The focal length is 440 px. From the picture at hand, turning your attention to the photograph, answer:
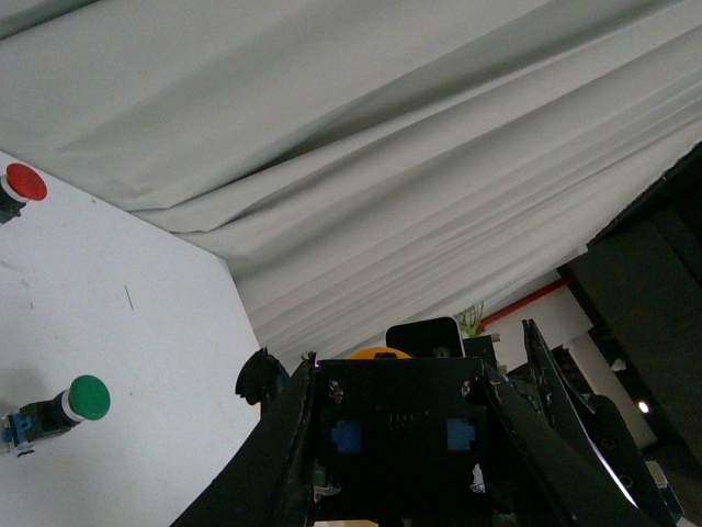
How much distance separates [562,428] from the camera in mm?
176

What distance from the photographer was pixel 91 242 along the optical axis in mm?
570

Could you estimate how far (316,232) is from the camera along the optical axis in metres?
0.96

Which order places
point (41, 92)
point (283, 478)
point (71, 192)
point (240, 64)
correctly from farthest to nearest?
point (71, 192)
point (240, 64)
point (41, 92)
point (283, 478)

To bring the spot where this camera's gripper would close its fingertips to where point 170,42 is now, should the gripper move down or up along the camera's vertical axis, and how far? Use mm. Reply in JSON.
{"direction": "up", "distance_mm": 248}

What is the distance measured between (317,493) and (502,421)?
0.123 feet

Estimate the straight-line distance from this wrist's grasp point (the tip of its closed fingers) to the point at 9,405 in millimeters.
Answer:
406

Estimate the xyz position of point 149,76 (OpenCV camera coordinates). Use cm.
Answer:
(-21.6, -20.5, 46.2)

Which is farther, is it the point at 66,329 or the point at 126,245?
the point at 126,245

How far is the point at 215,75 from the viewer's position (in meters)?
0.50

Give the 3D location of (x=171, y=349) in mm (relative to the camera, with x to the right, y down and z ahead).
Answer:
(-261, 116, 628)

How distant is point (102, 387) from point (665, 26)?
1.00 metres

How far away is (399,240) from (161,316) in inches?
24.68

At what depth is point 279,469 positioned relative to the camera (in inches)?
2.59

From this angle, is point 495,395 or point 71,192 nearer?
point 495,395

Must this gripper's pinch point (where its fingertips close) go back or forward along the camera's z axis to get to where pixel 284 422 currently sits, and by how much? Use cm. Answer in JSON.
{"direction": "back", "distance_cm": 2.6}

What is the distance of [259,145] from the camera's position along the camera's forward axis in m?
0.64

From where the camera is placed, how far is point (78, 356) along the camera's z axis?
46.1 cm

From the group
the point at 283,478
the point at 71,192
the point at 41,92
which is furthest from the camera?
the point at 71,192

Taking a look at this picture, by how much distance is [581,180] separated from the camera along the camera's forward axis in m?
1.29

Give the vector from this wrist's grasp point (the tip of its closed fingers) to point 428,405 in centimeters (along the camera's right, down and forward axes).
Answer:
(0.6, 0.5, -1.6)

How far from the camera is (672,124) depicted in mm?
1231

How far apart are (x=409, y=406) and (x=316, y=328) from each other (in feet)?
4.20

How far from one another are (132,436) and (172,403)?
97mm

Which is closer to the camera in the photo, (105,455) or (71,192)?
(105,455)

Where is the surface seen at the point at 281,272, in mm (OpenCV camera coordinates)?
(-165, 8, 1021)

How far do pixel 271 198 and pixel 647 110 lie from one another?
3.149 ft
